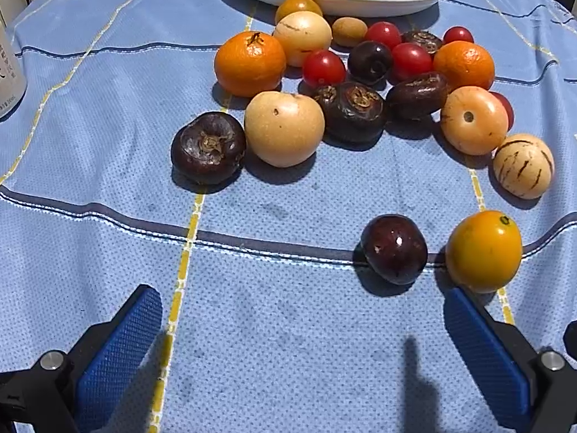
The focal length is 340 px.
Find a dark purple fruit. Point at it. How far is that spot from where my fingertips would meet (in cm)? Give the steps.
Where the fingertips would meet: at (300, 282), depth ≈ 13.1 cm
Dark purple fruit: at (395, 247), depth ≈ 13.5 cm
Ahead = object depth - fingertip depth = 13.5 - 13.1 = 0.4 cm
Right of the fingertips ≈ 3.9 cm
Down from the fingertips ≈ -1.3 cm
Straight-line distance = √(ahead² + right² + down²) = √(0.4² + 3.9² + (-1.3)²) = 4.1 cm
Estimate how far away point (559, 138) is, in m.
0.19
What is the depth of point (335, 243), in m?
0.16
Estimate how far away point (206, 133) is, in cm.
17.1
